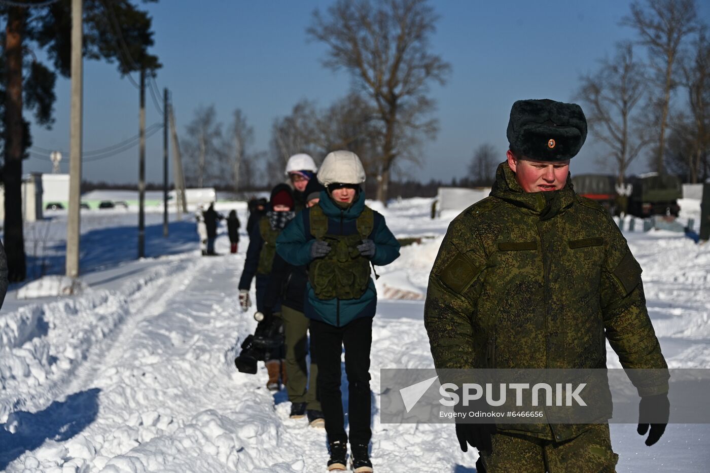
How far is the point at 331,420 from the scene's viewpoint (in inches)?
188

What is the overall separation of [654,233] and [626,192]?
16145mm

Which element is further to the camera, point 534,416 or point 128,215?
point 128,215

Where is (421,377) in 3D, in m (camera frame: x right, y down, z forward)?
(0.57, 1.23, 6.83)

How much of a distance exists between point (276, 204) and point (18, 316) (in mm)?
4215

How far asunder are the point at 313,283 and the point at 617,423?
2313 mm

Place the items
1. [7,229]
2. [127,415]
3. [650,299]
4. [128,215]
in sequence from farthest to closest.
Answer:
[128,215] > [7,229] > [650,299] > [127,415]

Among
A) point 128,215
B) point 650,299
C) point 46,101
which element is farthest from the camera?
point 128,215

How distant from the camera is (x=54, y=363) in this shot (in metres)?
8.22

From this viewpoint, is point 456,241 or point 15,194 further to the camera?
point 15,194

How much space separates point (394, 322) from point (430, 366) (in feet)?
8.30

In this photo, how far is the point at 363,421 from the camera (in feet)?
15.2

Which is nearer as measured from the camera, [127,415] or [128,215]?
[127,415]

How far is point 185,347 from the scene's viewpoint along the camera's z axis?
905 cm

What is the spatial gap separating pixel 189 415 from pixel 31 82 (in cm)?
1763

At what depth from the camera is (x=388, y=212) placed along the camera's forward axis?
5272 cm

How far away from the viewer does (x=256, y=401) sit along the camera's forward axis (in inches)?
252

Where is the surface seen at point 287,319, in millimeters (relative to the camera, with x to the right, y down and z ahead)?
(-499, 618, 5855)

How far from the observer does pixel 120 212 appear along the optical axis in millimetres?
67688

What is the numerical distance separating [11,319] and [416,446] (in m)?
5.44

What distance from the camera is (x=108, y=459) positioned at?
4.73 m

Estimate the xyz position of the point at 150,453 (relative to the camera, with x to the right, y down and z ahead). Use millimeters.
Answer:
(-1194, 1273, 4609)

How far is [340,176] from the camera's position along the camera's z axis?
183 inches
